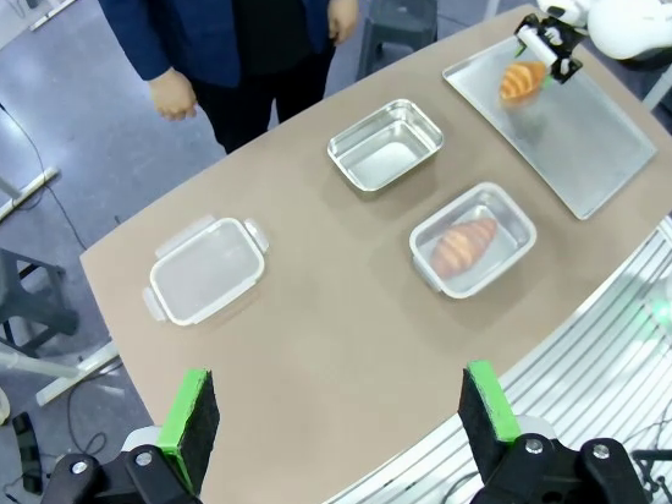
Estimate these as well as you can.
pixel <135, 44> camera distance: 642 mm
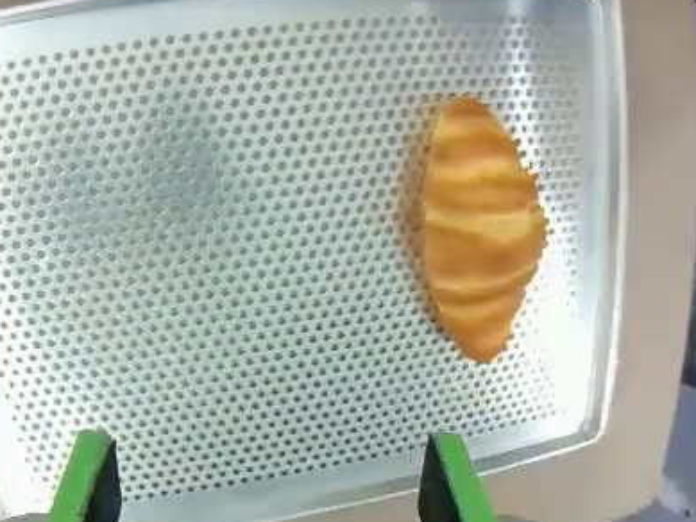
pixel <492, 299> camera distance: 336 mm
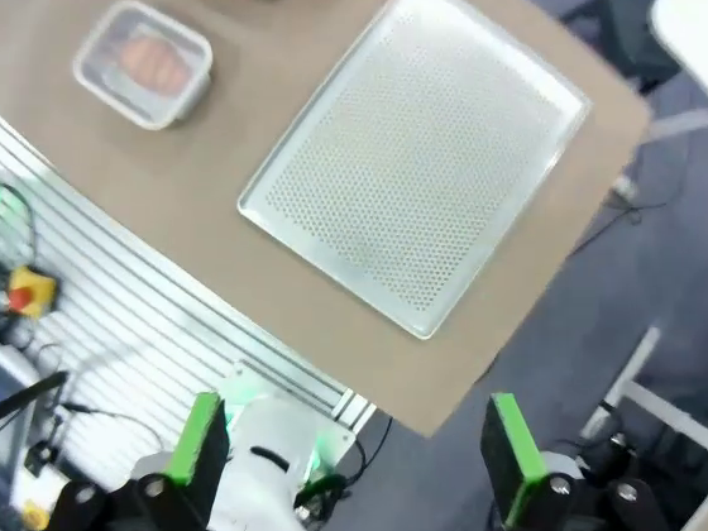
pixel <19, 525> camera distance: 738 mm
